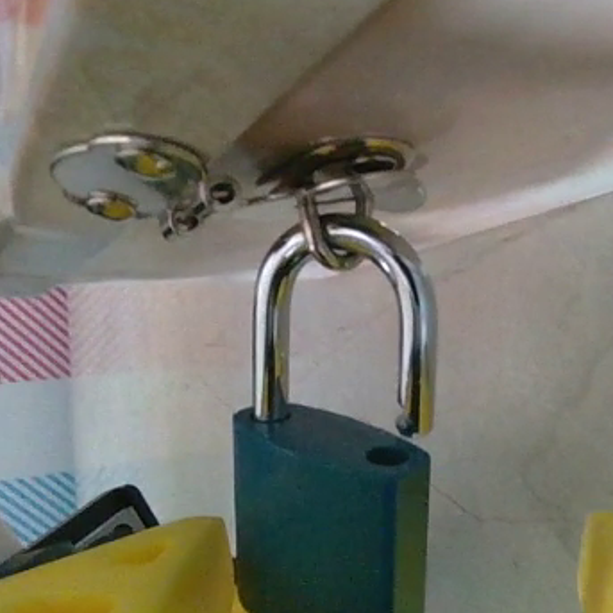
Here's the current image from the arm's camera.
- How far does the TCP still need to travel forward to reach the level of the metal hasp at (358, 235)? Answer in a sentence.
- The metal hasp at (358, 235) is 0.3 in ahead.
- The padlock at (331, 488) is the target. How far do I shift sideways and vertically to align? Answer in a sentence.
- Correction is 0.3 in left and 0.7 in up.
- How far laterally do the gripper fingers have to travel to be aligned with the metal hasp at (358, 235)? Tell me briefly.
- 0.2 in left, more or less.
